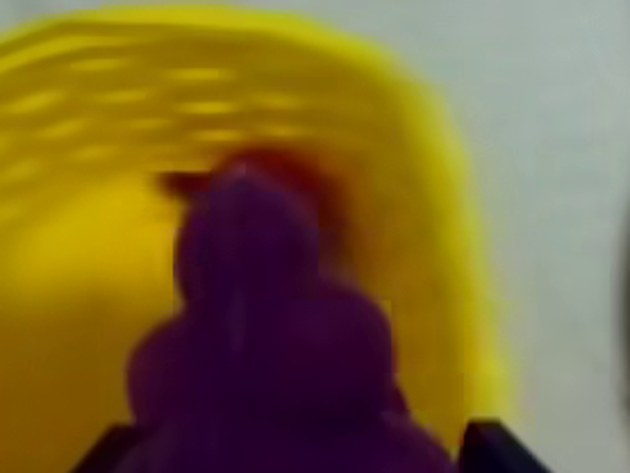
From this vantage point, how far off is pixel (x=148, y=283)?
About 0.327 metres

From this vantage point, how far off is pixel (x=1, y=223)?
About 0.292 metres

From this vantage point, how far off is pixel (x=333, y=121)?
About 0.267 metres

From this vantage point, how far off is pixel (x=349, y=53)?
About 0.231 metres

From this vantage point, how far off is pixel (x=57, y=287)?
About 0.312 metres

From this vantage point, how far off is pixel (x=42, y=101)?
About 0.257 metres

